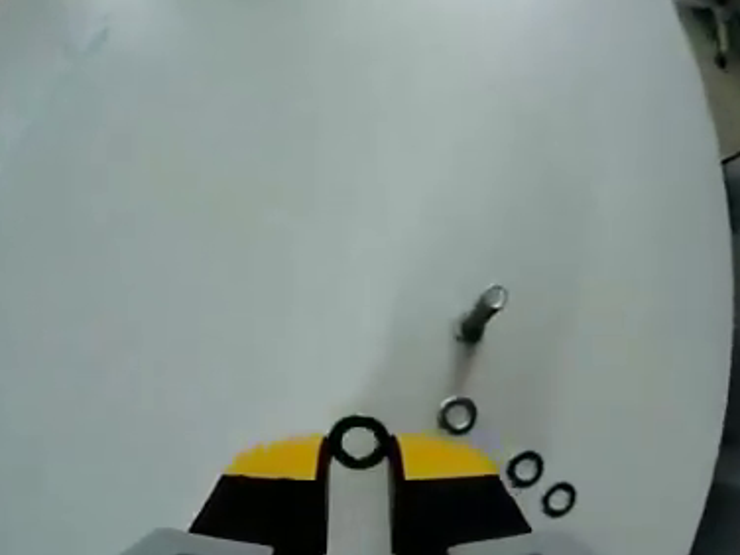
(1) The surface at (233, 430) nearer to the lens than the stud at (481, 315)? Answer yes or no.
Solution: no
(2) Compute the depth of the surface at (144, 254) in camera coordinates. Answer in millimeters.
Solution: 231
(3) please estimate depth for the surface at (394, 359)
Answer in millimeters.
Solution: 205
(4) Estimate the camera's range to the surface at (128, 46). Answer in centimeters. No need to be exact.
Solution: 30
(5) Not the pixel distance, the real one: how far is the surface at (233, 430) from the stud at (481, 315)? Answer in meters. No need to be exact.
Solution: 0.14
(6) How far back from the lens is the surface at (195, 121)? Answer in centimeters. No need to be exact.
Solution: 26
